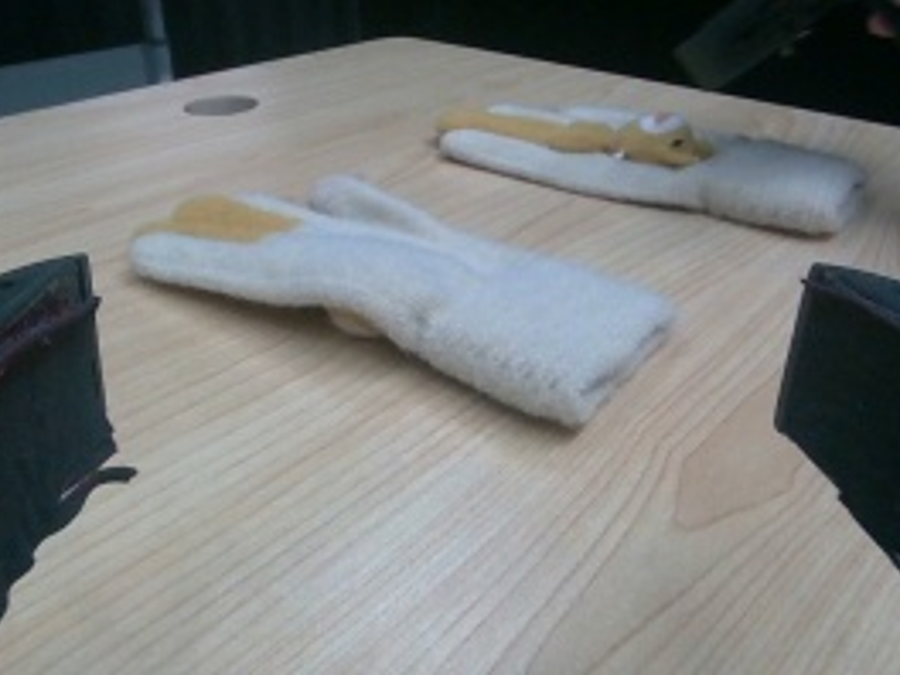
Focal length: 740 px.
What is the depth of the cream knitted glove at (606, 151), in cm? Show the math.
Real span ≈ 19.1 cm
Edges: (448, 122), (857, 197)
Span in the image = sqrt((857 - 448)^2 + (197 - 122)^2) = 416 px
Depth = focal length * real span / span in the image = 740 * 19.1 / 416 = 34.0 cm
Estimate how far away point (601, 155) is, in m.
0.352
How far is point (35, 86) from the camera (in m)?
1.540
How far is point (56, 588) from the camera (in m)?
0.159
